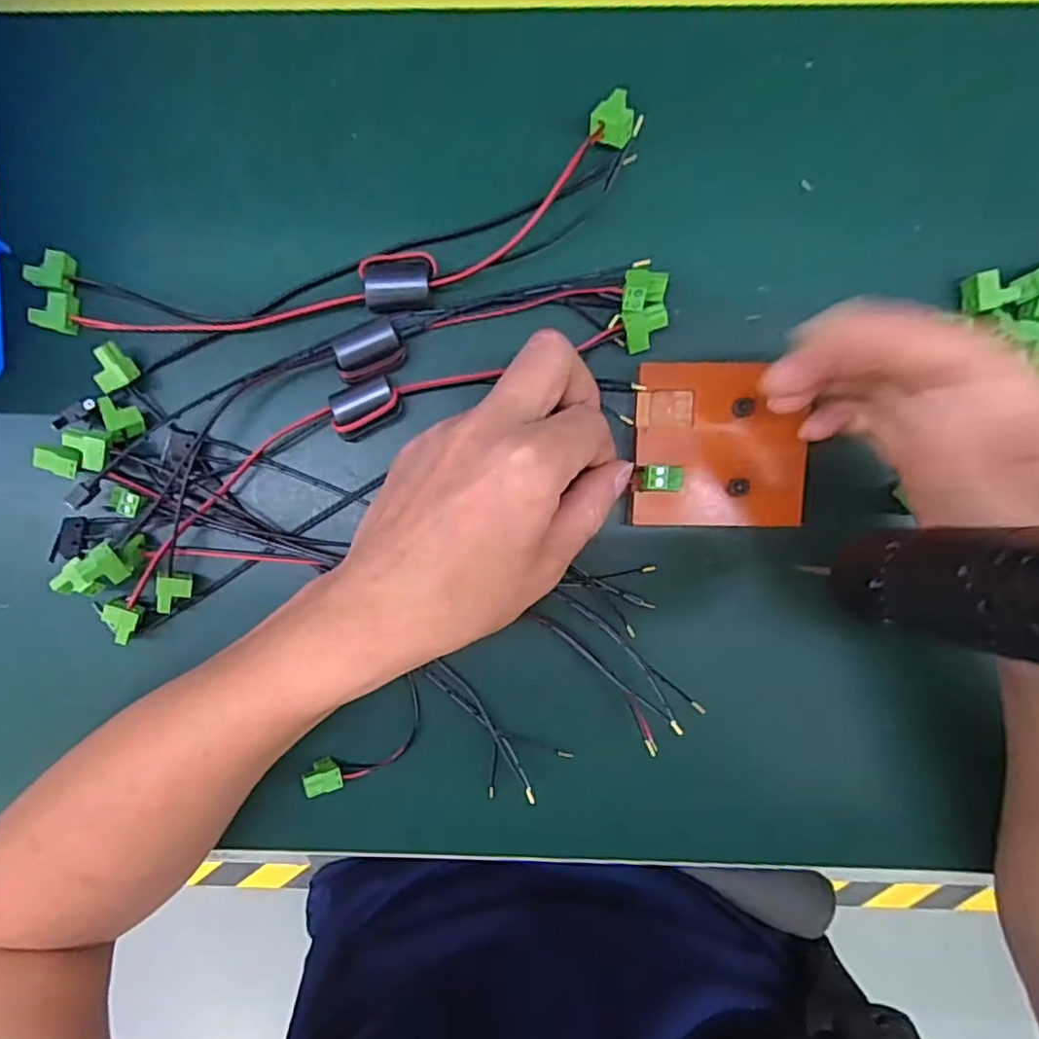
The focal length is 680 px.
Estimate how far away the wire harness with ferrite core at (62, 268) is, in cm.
29.9
